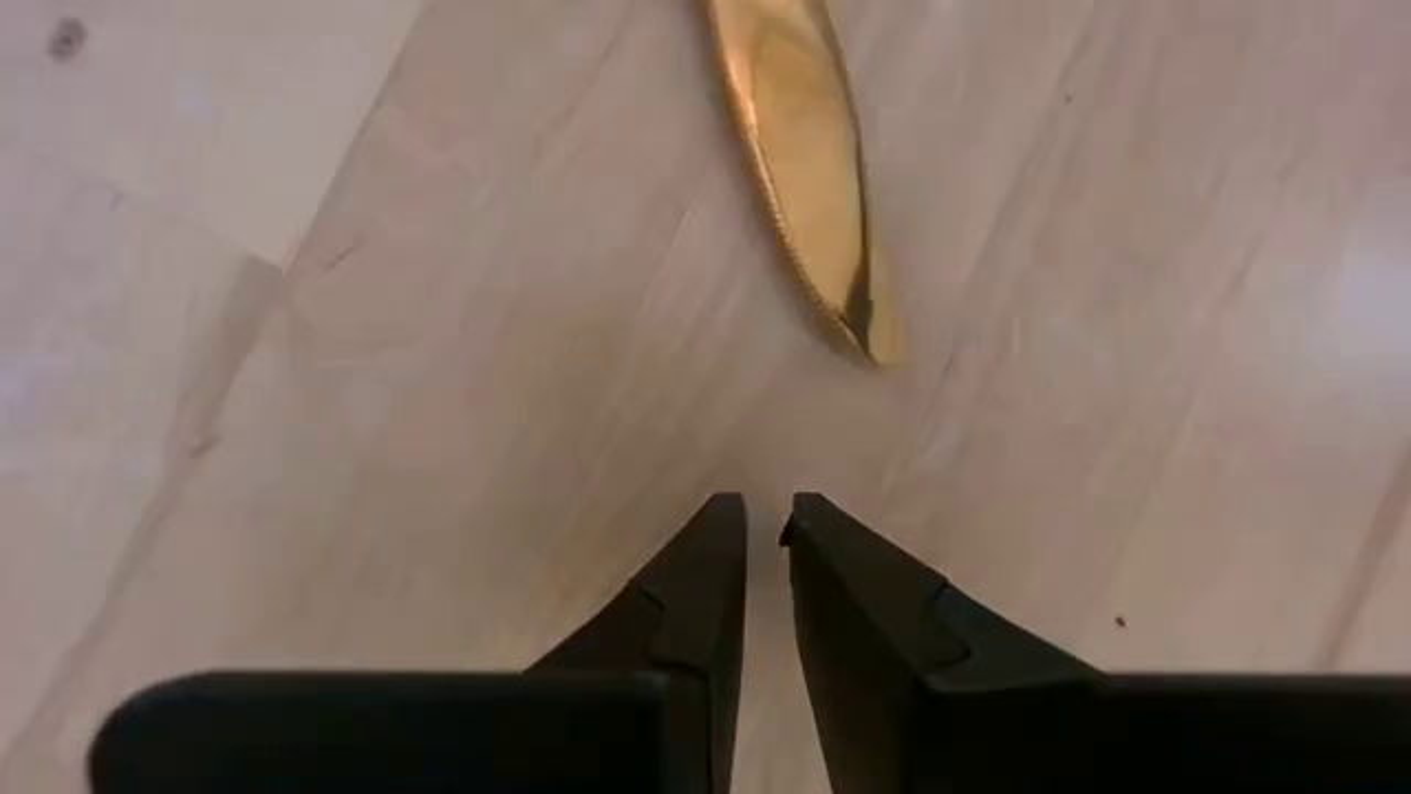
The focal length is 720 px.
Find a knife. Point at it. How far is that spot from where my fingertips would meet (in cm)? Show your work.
Where the fingertips would meet: at (777, 528), depth ≈ 11.0 cm
Knife: at (777, 43), depth ≈ 10.3 cm
Ahead = object depth - fingertip depth = 10.3 - 11.0 = -0.7 cm
Right of the fingertips ≈ -0.1 cm
Down from the fingertips ≈ -7.1 cm
Total distance = √(ahead² + right² + down²) = √((-0.7)² + (-0.1)² + (-7.1)²) = 7.1 cm
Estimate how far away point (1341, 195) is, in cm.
12.6
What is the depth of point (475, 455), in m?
0.11
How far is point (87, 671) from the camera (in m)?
0.10
